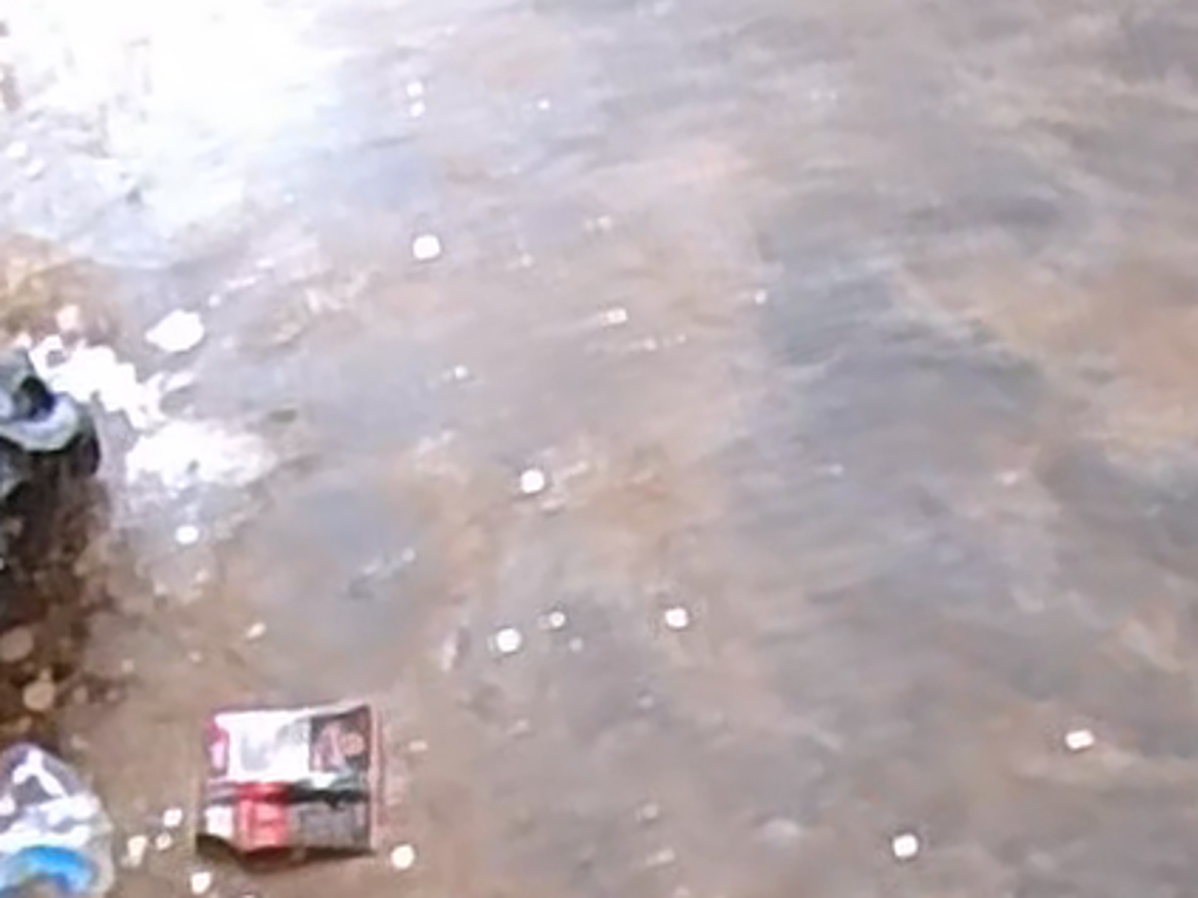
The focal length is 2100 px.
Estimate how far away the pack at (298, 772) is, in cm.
117.7
